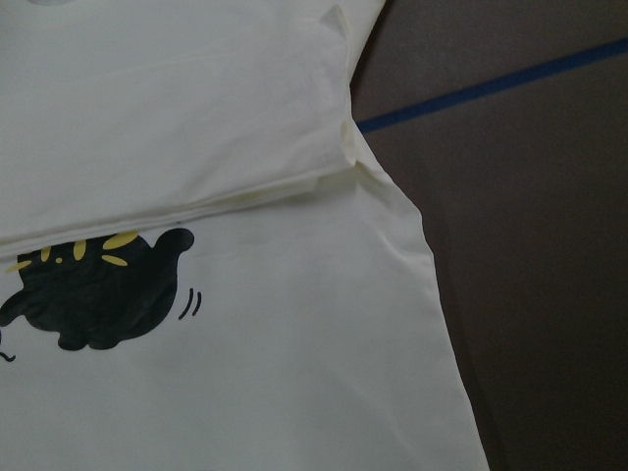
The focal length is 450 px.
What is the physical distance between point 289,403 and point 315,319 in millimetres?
51

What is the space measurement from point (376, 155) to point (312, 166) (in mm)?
43

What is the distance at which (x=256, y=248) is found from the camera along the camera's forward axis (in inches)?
11.74

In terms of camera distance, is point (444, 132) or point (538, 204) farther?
point (444, 132)

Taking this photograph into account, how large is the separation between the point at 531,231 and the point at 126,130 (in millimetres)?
297

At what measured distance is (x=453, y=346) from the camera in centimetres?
25.5

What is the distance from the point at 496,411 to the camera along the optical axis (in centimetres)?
24.2

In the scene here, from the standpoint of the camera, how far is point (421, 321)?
0.262 m

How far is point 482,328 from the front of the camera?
0.254 metres

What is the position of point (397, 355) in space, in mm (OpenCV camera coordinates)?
(47, 69, 259)

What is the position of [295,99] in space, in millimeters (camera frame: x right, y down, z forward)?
(-14, -96, 324)

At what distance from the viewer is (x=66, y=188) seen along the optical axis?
34.9cm

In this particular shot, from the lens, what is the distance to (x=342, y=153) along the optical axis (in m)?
0.302

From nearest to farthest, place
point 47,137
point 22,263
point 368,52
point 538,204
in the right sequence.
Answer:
point 538,204 → point 368,52 → point 22,263 → point 47,137

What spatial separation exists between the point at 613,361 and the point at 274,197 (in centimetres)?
21.6

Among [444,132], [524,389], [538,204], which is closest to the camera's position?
[524,389]

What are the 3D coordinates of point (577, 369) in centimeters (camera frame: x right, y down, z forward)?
(13.8, 7.1, 23.8)

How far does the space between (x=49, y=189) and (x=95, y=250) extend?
7.0 cm

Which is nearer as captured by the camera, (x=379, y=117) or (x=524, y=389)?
(x=524, y=389)

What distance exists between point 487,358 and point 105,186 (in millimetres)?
287

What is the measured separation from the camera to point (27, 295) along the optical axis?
33.2 centimetres

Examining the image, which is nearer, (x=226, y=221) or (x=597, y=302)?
(x=597, y=302)

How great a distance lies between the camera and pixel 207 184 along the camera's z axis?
1.050 ft
